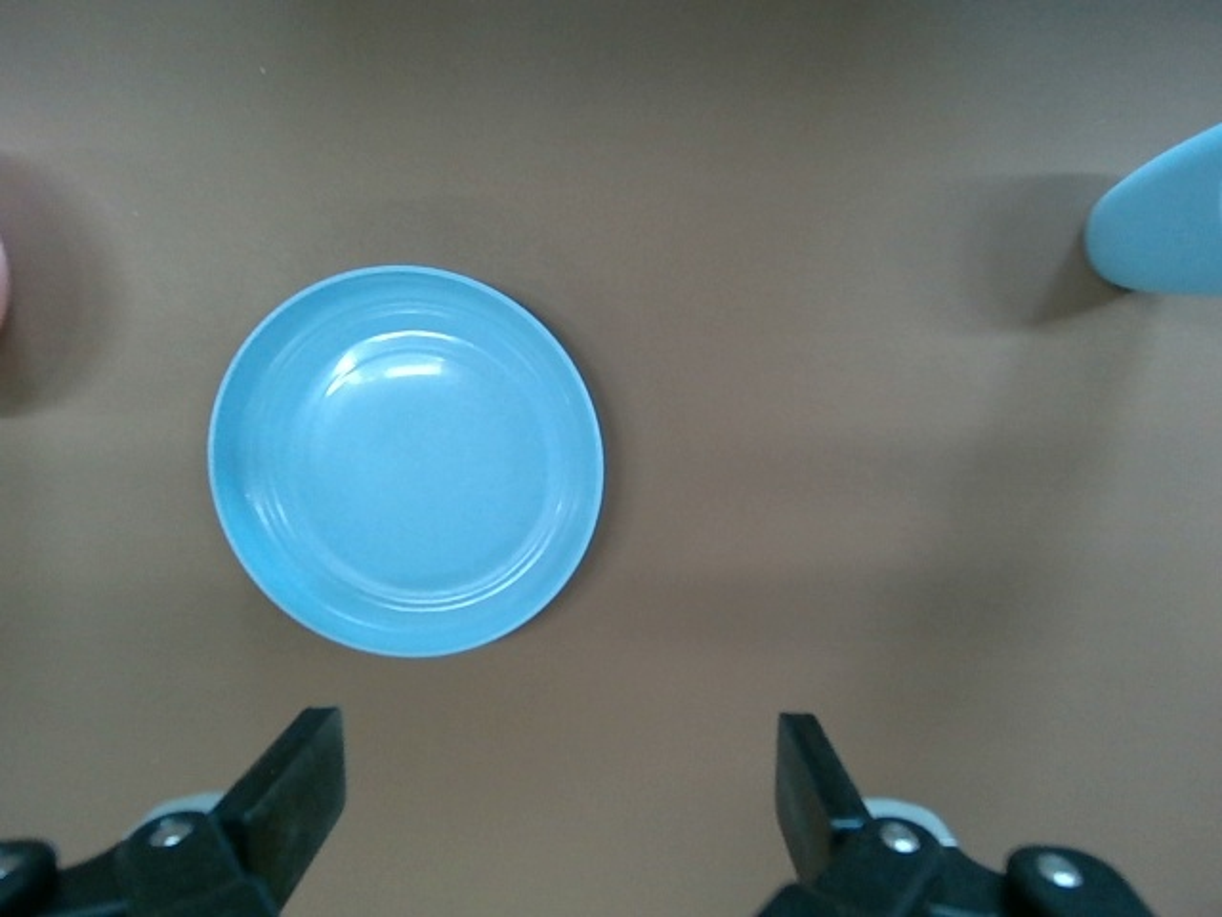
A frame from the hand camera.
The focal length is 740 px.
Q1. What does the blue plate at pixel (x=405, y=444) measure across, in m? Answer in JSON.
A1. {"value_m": 0.199}

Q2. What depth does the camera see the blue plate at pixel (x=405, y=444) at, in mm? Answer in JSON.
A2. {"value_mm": 389}

